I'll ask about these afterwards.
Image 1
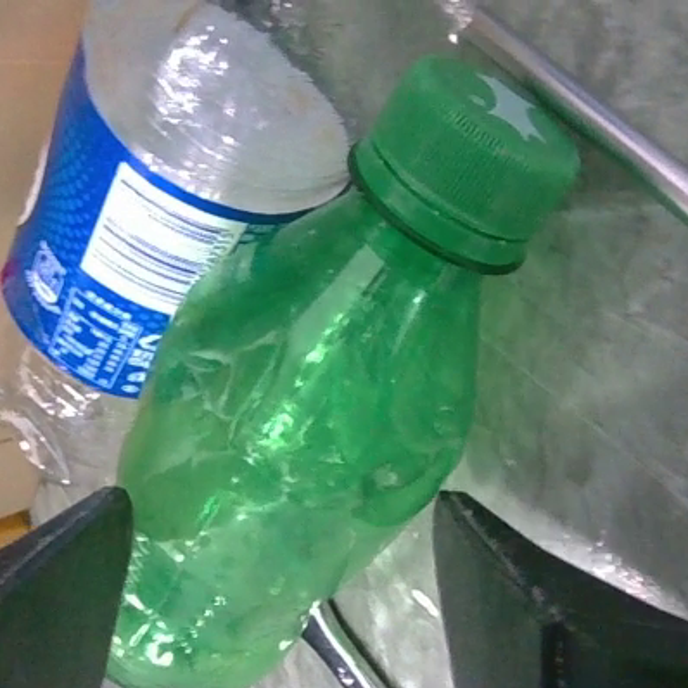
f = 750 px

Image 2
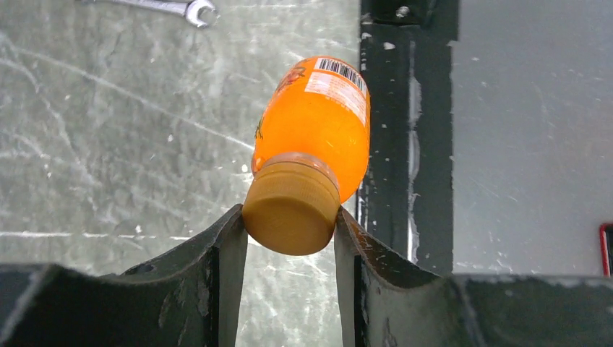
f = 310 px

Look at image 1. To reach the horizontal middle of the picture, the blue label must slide right.
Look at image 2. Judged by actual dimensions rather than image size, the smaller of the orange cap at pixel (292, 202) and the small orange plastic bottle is the orange cap.
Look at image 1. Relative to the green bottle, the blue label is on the left in the image.
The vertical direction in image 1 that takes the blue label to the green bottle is down.
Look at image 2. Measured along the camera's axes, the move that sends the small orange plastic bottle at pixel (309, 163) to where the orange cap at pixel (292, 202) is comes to 7 mm left, 15 mm down and 11 mm back.
